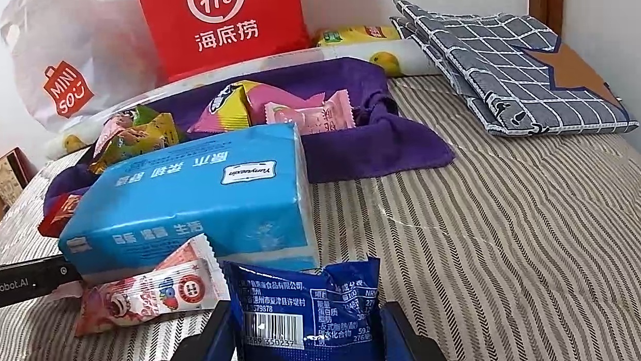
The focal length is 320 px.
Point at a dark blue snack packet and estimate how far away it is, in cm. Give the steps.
Position in the image: (308, 323)
Edges: (236, 327), (380, 321)
Size in pixels = √((380 - 236)² + (327 - 321)²) = 144 px
Real size ≈ 4.9 cm
Depth = focal length × real size / size in pixels = 320 × 4.9 / 144 = 10.9 cm
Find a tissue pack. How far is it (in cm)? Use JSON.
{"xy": [199, 204], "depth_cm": 14.7}
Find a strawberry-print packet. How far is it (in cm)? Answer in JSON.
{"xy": [143, 297], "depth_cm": 15.3}
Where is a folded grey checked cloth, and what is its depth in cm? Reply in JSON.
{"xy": [505, 69], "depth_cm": 29.2}
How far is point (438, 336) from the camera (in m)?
0.14
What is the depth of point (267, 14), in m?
0.36
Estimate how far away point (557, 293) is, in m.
0.14
